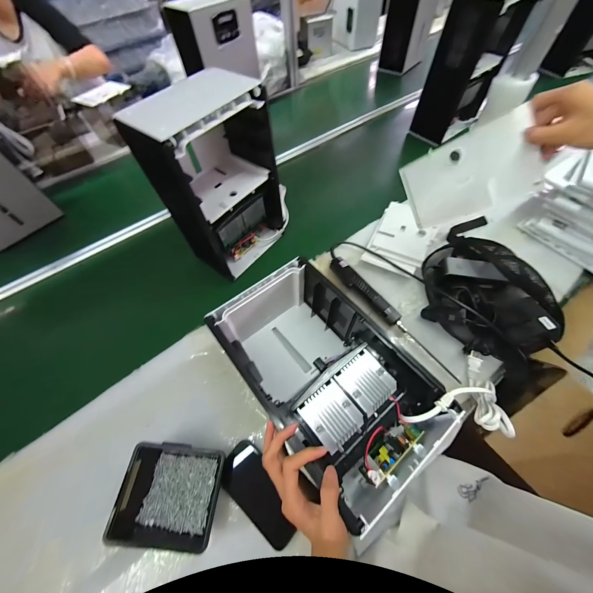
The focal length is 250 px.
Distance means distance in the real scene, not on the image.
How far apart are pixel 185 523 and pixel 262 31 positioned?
1726mm

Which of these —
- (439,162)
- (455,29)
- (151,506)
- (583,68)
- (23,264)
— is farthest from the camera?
(583,68)

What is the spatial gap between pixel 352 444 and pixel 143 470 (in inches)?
12.78

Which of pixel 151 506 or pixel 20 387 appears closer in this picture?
pixel 151 506

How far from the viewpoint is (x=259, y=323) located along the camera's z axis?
530 mm

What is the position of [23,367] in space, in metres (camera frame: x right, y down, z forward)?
(-0.924, 0.241, 0.850)

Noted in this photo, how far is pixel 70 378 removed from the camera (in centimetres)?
102.5

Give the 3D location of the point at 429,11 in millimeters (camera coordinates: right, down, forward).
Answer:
(619, -1326, 1171)

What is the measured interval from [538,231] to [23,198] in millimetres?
1445

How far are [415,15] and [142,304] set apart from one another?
1833mm

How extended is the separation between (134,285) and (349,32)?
1.750 metres

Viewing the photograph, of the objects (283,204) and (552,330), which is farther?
(283,204)

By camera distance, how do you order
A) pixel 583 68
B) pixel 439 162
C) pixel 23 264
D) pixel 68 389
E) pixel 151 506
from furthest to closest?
1. pixel 583 68
2. pixel 68 389
3. pixel 23 264
4. pixel 439 162
5. pixel 151 506

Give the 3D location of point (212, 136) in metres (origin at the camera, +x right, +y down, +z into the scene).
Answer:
(-0.180, -0.343, 0.539)

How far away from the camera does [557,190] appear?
58.9cm

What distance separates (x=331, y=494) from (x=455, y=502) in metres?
0.325

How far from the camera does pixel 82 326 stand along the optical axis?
983mm

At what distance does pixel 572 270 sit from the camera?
2.062 ft

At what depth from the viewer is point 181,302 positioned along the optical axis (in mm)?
1480

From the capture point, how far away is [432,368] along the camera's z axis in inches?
19.60

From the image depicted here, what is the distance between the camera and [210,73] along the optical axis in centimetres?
44.9

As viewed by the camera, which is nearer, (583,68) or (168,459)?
(168,459)

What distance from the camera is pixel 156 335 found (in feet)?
4.560
